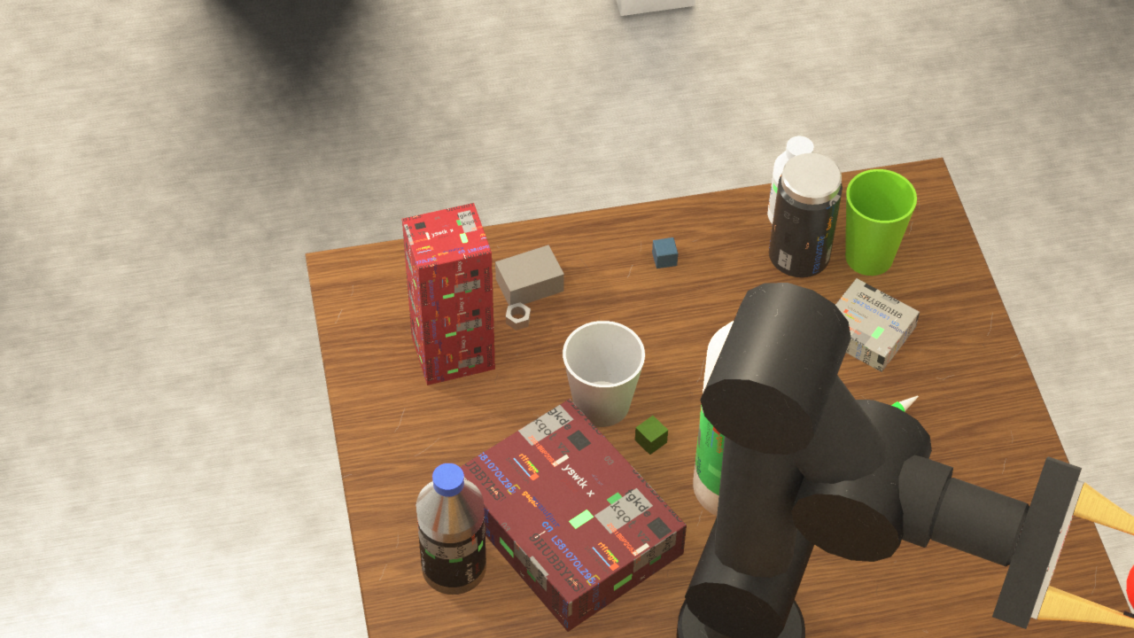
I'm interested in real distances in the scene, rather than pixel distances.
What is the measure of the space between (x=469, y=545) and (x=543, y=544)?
82mm

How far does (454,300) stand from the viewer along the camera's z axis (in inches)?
85.25

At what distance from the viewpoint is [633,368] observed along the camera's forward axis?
222.2 cm

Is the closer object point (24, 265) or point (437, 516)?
point (437, 516)

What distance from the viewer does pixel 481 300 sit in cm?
217.9

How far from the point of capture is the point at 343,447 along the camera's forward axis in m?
2.222

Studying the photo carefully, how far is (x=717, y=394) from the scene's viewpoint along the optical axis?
1679mm

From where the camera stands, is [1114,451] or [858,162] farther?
[858,162]

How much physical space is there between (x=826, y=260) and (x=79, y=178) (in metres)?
1.686

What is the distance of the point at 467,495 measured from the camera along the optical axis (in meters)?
2.018

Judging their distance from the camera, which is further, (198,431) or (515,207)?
(515,207)

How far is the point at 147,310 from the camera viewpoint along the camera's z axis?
3.418 metres

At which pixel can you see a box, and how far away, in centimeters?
[450,292], 215.3 centimeters

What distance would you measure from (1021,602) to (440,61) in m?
2.210

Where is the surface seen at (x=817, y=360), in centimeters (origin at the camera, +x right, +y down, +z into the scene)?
(20.2, 3.3, 167.4)

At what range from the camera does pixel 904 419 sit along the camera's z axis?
5.910ft

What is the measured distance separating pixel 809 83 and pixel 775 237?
1.458m

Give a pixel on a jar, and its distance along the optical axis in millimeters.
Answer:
[805, 214], 2271 millimeters

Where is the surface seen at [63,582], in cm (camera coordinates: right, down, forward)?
(-75.4, 39.4, 311.1)
